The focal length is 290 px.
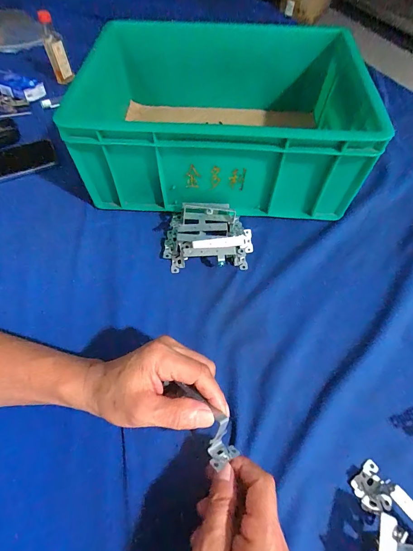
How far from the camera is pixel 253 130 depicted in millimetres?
335

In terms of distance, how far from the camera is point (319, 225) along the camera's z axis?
448 mm

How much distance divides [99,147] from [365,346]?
0.399 m

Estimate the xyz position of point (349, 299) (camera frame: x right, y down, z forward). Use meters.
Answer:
(0.187, 0.031, 0.384)

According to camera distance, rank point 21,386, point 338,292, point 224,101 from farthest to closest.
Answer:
point 224,101, point 338,292, point 21,386

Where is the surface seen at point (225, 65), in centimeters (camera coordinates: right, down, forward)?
(3.3, -36.0, 50.5)

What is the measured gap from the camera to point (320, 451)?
0.961 feet

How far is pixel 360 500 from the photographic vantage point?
274mm

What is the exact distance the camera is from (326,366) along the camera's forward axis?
33.6cm

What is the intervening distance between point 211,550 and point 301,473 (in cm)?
11.6

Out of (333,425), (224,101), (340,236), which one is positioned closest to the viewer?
(333,425)

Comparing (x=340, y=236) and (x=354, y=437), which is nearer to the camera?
(x=354, y=437)

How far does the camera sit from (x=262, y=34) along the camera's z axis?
0.471 metres

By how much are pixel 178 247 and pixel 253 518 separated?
11.93 inches

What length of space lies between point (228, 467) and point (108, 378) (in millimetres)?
129

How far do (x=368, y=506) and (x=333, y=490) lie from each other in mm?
31

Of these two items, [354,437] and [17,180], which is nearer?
[354,437]

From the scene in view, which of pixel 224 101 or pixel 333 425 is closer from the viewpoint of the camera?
pixel 333 425

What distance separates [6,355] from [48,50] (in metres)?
0.593

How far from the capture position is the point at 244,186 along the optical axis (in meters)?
0.420

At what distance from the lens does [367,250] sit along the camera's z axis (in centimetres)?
42.5

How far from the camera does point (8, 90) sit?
22.29 inches

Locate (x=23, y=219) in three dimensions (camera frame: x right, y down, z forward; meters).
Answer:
(-0.287, -0.088, 0.461)
